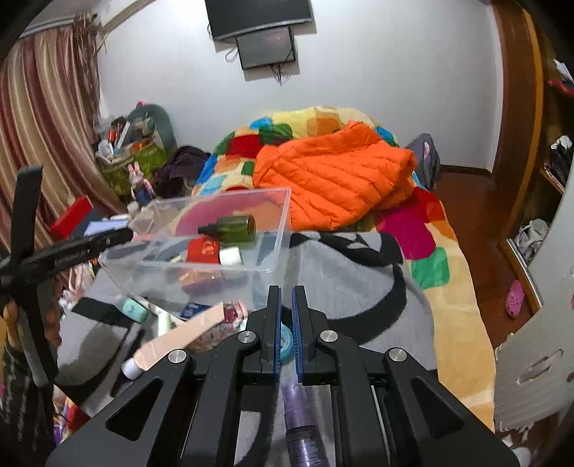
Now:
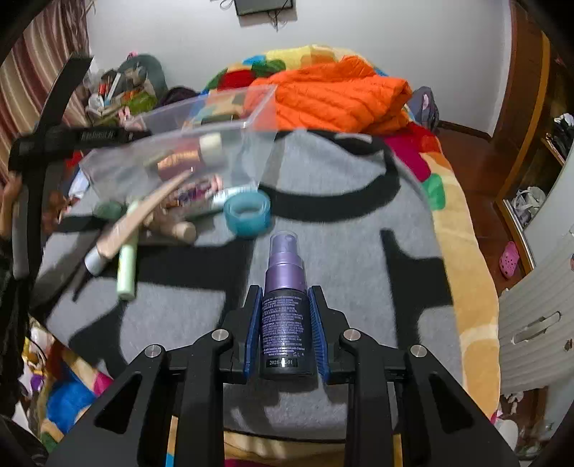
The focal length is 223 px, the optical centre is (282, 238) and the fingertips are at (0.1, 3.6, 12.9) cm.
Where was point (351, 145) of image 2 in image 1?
[363, 257]
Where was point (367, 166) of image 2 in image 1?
[377, 281]
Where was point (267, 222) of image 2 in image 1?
[290, 352]
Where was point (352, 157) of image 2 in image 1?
[363, 270]
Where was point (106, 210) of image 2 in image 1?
[131, 310]
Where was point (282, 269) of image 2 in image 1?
[296, 414]
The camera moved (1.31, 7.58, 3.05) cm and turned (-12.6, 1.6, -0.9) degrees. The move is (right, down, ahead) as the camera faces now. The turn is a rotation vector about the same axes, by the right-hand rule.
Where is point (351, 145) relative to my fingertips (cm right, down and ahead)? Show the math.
Same point in image 1: (363, 257)
Lens distortion: too large to triangulate
Depth ≈ 23.8 cm
Right of the camera ≈ 8.2 cm
Down from the camera ≈ -11.0 cm
From the fingertips = (right, down, depth) - fingertips = (8.2, -11.0, 23.8) - (0.1, 3.6, 12.9) = (8.1, -14.6, 10.9) cm
Between the fingers? no
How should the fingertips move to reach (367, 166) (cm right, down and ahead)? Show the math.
Same point in image 1: (377, 281)
Lens distortion: too large to triangulate
Depth ≈ 21.9 cm
Right of the camera ≈ 9.3 cm
Down from the camera ≈ -7.7 cm
From the fingertips = (right, down, depth) - fingertips = (9.3, -7.7, 21.9) - (0.1, 3.6, 12.9) = (9.2, -11.3, 9.0) cm
Between the fingers? no
